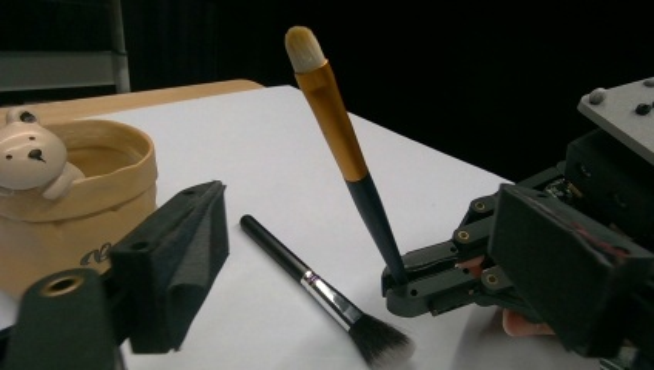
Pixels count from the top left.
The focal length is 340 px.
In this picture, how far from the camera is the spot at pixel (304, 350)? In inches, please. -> Maybe 7.5 inches.
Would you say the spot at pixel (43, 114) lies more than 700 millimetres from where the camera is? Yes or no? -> No.
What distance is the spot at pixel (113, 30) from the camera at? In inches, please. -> About 55.8 inches from the camera.
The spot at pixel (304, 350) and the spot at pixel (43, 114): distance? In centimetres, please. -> 39.6 centimetres
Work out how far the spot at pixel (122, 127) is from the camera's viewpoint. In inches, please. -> It's roughly 7.9 inches from the lens.
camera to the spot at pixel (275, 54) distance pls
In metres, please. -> Somewhere near 1.436 metres.
